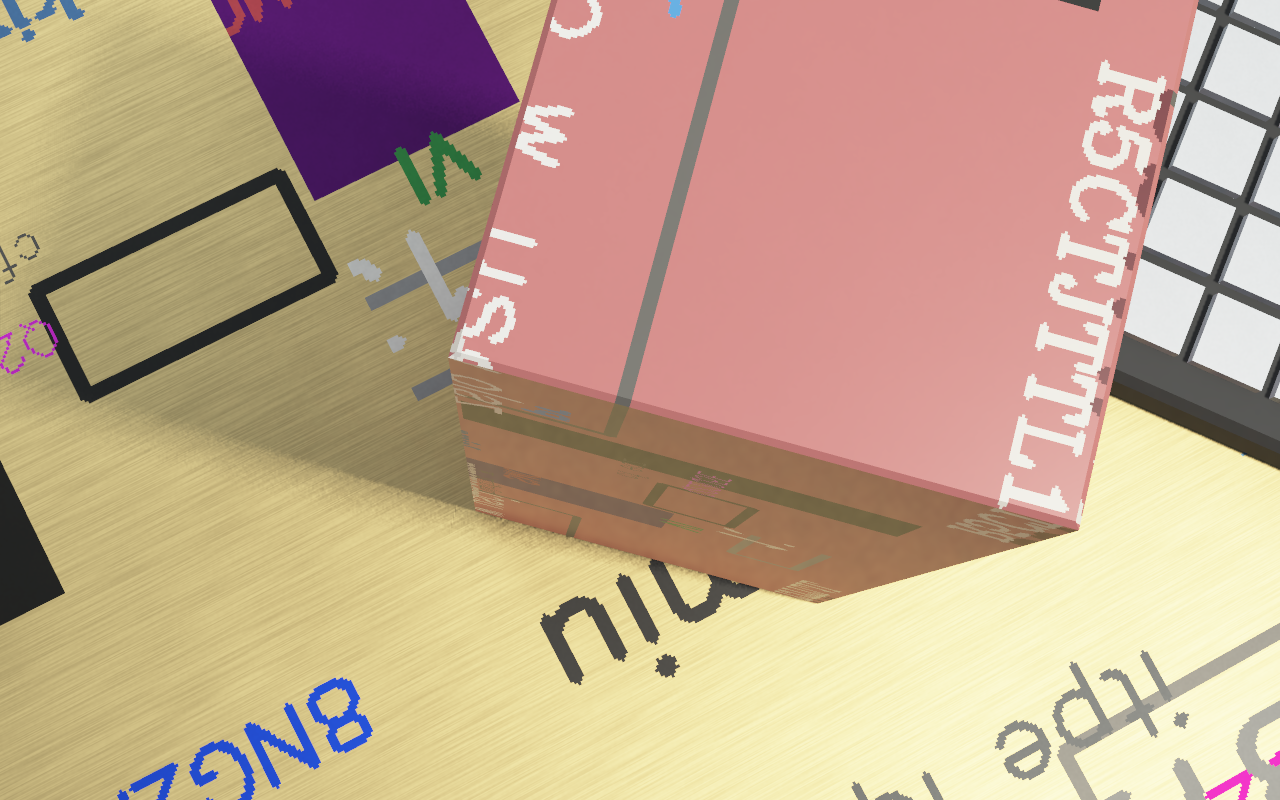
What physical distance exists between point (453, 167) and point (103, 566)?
11.2cm

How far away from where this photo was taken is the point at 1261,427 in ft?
1.307

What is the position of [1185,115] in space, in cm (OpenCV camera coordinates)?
(11.8, -6.2, 40.8)

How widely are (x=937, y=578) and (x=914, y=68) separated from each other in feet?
0.651

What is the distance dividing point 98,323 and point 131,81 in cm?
5.4

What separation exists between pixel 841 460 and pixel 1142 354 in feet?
0.665

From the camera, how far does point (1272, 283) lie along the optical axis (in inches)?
15.76

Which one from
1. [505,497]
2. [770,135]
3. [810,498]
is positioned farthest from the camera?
[505,497]

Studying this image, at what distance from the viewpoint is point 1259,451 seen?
40.4 centimetres

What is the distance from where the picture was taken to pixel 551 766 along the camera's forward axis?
1.283ft

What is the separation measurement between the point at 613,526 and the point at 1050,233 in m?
0.149

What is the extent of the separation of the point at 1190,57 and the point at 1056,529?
8.61 inches

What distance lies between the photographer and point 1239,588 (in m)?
0.407

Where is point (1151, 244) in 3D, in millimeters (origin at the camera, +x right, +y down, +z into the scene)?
(109, -33, 400)

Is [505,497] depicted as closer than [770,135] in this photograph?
No

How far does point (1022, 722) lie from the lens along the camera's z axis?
0.399m

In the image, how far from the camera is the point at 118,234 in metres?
0.402

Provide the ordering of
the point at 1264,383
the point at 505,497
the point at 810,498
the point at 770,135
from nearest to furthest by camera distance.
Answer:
the point at 770,135 → the point at 810,498 → the point at 505,497 → the point at 1264,383

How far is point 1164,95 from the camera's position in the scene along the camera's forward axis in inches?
8.83

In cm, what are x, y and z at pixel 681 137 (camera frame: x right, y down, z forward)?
(0.5, -3.1, 21.9)

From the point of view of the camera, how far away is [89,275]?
40.0 centimetres

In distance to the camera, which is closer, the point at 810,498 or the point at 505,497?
the point at 810,498

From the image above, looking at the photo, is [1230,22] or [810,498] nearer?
[810,498]
